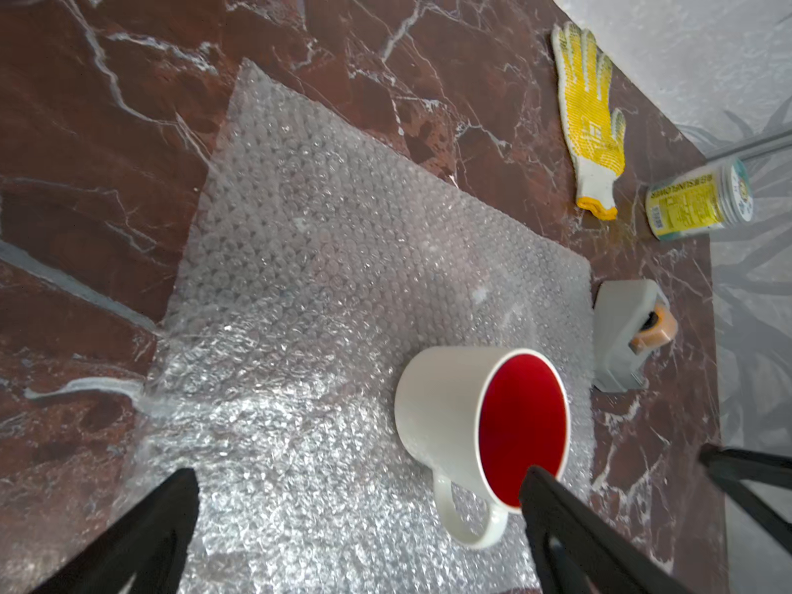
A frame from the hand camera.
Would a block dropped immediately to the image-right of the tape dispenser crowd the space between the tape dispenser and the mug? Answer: no
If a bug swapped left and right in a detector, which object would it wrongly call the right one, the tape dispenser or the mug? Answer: the mug
